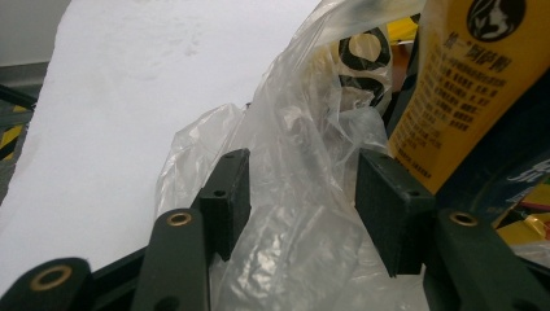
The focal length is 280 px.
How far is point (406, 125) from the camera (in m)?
0.093
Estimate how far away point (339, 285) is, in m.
0.107
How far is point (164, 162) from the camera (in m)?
0.174
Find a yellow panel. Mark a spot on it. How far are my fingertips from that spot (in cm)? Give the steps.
Where the fingertips would meet: pixel (299, 174), depth: about 11.4 cm
Yellow panel: pixel (474, 83), depth: about 6.6 cm
Forward = object depth - fingertip depth = 6.6 - 11.4 = -4.8 cm
Right of the fingertips: about 3.8 cm
Down from the fingertips: about -2.5 cm
Distance = sqrt(forward^2 + right^2 + down^2) = sqrt((-4.8)^2 + 3.8^2 + (-2.5)^2) = 6.6 cm
